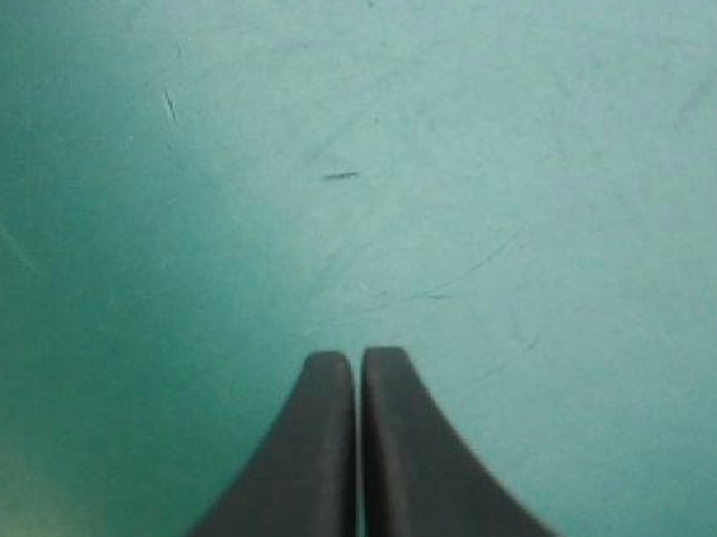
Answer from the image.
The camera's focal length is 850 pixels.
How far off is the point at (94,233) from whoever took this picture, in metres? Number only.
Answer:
0.225
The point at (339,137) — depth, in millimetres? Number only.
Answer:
231
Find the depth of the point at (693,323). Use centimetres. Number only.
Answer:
22.5
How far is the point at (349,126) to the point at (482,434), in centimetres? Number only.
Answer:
8.8
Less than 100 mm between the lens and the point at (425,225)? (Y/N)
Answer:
N.
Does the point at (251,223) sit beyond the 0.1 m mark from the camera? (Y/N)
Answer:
Y.
